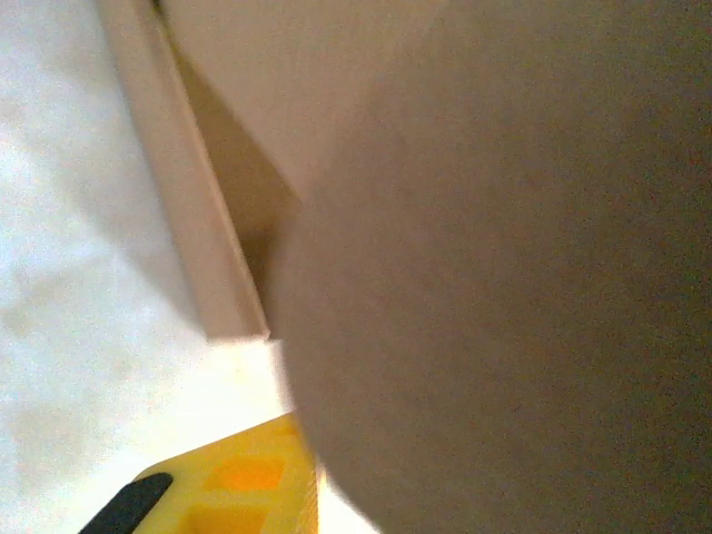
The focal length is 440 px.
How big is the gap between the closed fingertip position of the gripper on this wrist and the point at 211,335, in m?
0.068

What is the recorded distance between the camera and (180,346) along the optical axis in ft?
0.462

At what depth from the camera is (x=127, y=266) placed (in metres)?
0.137

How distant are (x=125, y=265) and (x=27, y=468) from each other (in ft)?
0.200

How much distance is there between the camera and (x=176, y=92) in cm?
11.8

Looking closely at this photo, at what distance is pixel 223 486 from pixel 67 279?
9.2 centimetres

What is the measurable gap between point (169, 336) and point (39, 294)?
38 mm

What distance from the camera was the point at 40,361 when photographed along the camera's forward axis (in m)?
0.122

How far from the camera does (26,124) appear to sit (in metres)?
0.130

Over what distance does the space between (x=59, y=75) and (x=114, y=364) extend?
9.2cm

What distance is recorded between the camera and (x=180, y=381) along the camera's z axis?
13.9 cm

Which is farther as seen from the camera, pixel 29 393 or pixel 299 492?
pixel 29 393

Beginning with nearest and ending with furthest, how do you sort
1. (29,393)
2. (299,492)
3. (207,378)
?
(299,492) < (29,393) < (207,378)

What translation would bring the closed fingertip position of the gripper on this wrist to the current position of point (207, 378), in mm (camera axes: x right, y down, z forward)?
(-47, 1, 49)

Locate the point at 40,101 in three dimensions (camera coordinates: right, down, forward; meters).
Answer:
(-0.094, -0.052, 0.132)

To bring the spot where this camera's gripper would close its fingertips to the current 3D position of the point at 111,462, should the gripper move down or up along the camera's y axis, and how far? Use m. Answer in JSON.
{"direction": "down", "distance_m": 0.022}

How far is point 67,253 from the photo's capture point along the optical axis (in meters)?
0.130

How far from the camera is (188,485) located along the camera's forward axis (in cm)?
6.1

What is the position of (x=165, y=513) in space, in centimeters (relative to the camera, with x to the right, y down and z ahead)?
(-2.3, 3.1, 5.5)

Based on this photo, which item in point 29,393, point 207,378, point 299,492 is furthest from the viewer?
point 207,378

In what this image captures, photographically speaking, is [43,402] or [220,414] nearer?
[43,402]

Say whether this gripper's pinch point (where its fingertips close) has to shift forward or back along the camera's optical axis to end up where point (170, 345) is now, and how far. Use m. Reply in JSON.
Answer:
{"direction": "forward", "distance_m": 0.045}

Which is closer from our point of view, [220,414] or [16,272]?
[16,272]

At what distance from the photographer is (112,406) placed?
5.08 inches

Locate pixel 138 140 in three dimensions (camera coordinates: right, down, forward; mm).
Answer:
(-70, -43, 144)

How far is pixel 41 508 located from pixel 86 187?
3.63 inches

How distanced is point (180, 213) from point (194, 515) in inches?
3.83
